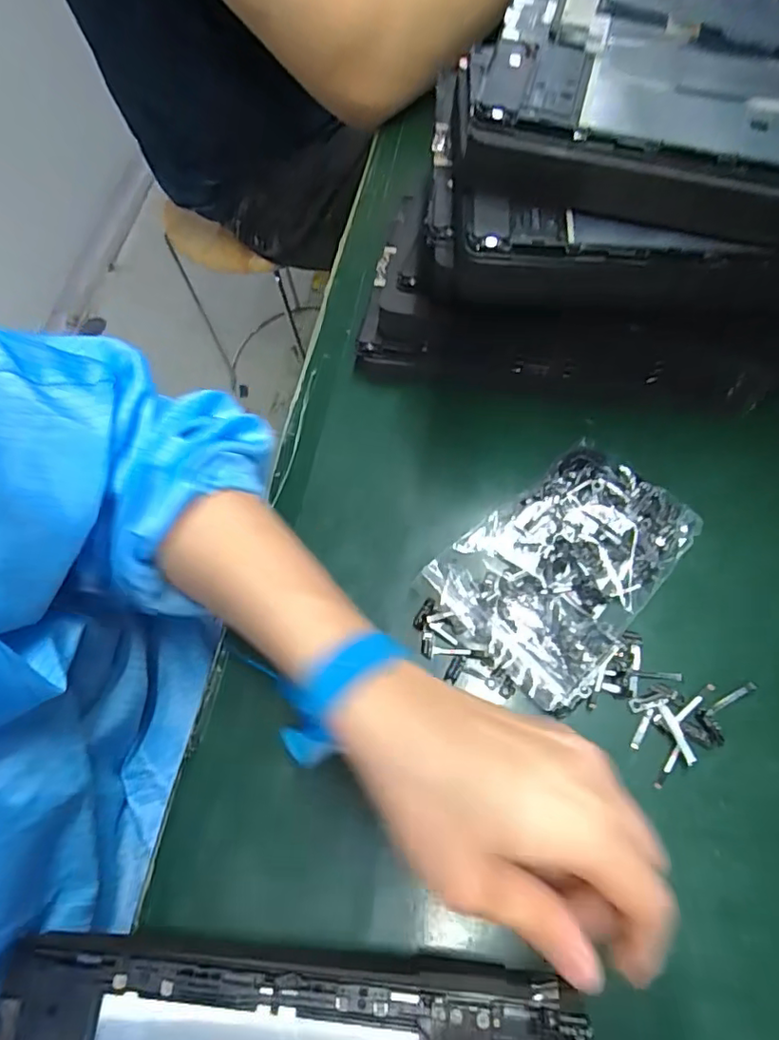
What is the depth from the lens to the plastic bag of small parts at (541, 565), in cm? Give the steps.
Edges: (633, 469), (493, 671)
Real span parallel to the image plane ≈ 13.7 cm
Apparent span = √((633 - 493)² + (671 - 469)²) = 246 px
Focal length ≈ 570 px
Depth = focal length · real span / apparent span = 570 · 13.7 / 246 = 31.7 cm
